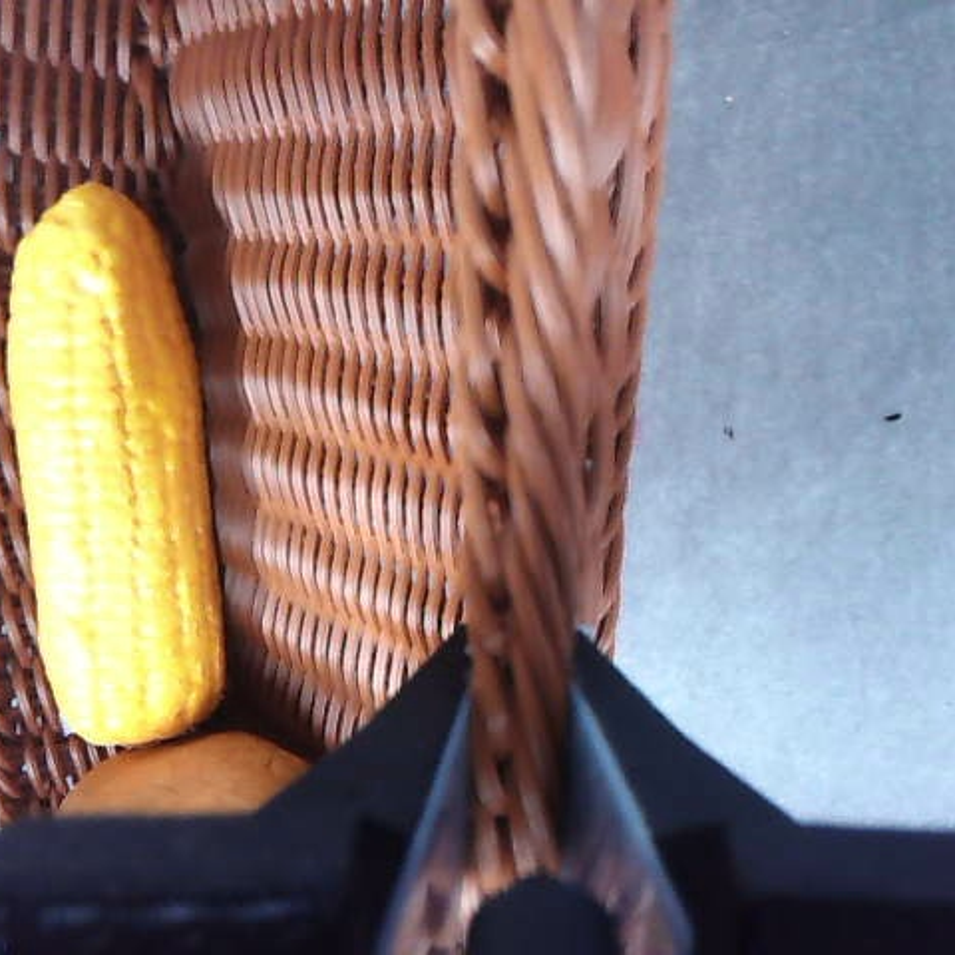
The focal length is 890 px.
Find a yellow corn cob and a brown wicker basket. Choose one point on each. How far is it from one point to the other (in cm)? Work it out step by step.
Yellow corn cob: pixel (112, 458), depth ≈ 21.1 cm
Brown wicker basket: pixel (357, 400), depth ≈ 19.5 cm
Offset in the image plane ≈ 6.2 cm
Depth offset = 21.1 − 19.5 = 1.6 cm
Distance = √(offset in the image plane² + depth offset²) = √(6.2² + 1.6²) = 6.4 cm
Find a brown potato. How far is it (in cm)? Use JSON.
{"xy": [184, 776], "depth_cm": 21.5}
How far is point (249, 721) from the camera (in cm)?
23.4
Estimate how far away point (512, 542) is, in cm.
10.7
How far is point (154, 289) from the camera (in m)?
0.218
